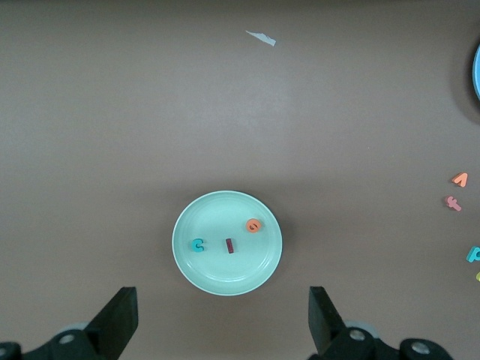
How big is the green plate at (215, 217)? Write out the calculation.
Real size ≈ 19.6 cm
Opposite edges: (172, 243), (281, 243)
Size in the image = 281 - 172 = 109 px
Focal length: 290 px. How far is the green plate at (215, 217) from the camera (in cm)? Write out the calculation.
Depth = focal length * real size / size in the image = 290 * 19.6 / 109 = 52.1 cm
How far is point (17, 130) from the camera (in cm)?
51.9
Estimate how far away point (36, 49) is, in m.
0.498
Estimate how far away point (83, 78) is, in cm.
50.5
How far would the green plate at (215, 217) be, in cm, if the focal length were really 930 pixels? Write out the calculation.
Depth = focal length * real size / size in the image = 930 * 19.6 / 109 = 167.2 cm
